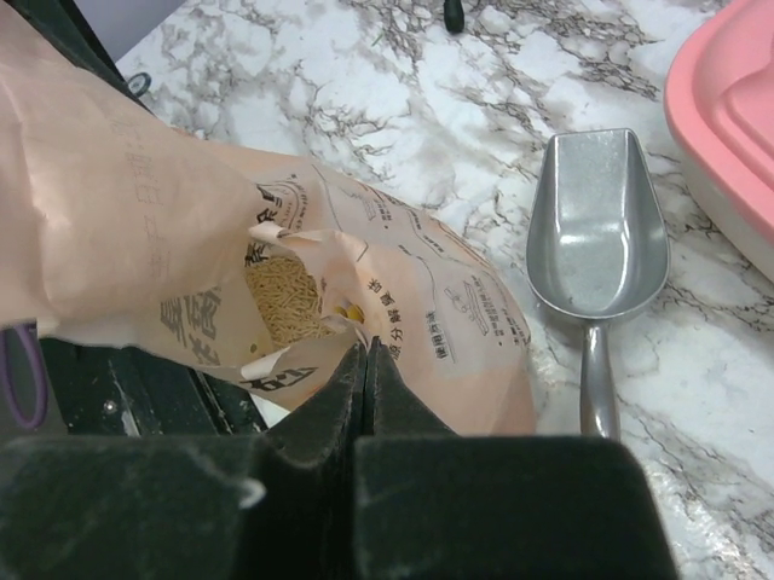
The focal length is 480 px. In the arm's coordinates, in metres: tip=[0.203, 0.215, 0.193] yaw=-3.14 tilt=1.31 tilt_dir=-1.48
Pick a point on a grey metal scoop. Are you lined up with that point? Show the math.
Grey metal scoop: pixel (598, 247)
Where the gripper would land, going straight down: (467, 432)
Gap right in the picture ≈ 0.098 m
Gap up in the picture ≈ 0.116 m
Picture right, in the arm's axes = (cos(yaw), sin(yaw)) = (cos(-3.14), sin(-3.14)) = (-1.000, -0.002)
Picture up, in the arm's axes = (-sin(yaw), cos(yaw)) = (0.002, -1.000)
Move = gap right × picture right + gap up × picture up = 0.098 × (-1.000, -0.002) + 0.116 × (0.002, -1.000) = (-0.098, -0.116) m
Target = tip + move = (0.203, 0.215) + (-0.098, -0.116) = (0.105, 0.099) m
Distance to move = √((-0.098)² + (-0.116)²) = 0.152 m
Lined up (within 0.02 m)? 0.152 ≥ 0.02, so no
